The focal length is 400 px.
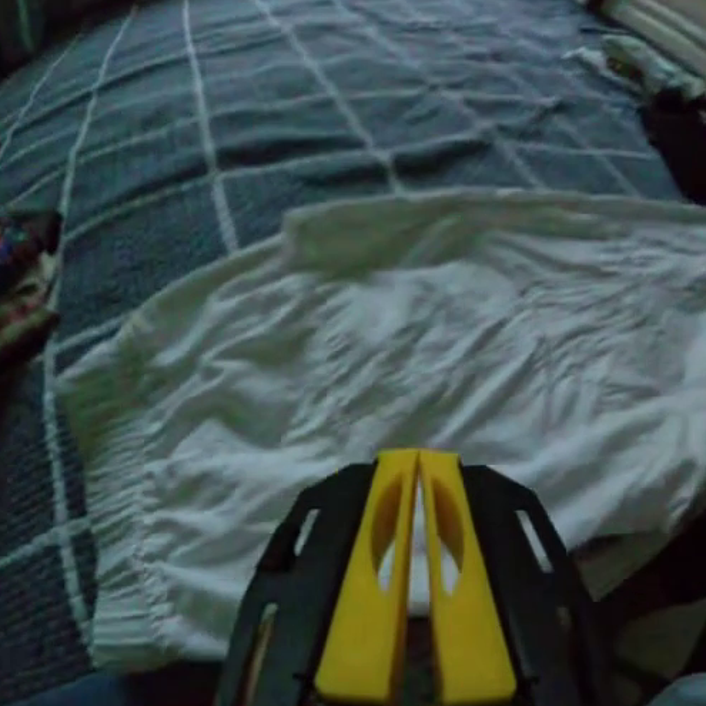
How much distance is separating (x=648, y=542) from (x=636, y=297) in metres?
0.304

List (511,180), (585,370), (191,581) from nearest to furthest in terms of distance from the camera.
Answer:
(191,581)
(585,370)
(511,180)

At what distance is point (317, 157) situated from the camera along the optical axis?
1.794ft

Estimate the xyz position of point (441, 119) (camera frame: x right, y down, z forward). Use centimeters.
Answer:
(13.4, -41.1, 64.4)

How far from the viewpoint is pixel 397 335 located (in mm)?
352

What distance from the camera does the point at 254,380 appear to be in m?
0.319

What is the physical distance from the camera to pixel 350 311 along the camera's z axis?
0.365 meters

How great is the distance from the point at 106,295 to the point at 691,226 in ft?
2.938

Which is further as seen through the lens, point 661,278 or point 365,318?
point 661,278

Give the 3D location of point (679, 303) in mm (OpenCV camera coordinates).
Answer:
(442, -97, 447)

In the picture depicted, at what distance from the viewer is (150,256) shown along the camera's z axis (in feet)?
1.447

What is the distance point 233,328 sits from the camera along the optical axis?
1.096ft

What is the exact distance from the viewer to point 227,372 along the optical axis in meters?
0.316

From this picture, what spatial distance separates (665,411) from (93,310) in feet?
2.032

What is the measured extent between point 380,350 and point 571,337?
0.210m

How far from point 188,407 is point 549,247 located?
0.429 metres

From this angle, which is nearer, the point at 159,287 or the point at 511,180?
the point at 159,287

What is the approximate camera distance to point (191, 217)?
0.472m

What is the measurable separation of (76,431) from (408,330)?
0.968 ft

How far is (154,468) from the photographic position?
0.912 feet

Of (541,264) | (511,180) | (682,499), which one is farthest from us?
(511,180)

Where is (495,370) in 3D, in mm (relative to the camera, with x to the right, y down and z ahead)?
(127, 12, 349)

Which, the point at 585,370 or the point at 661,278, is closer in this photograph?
the point at 585,370
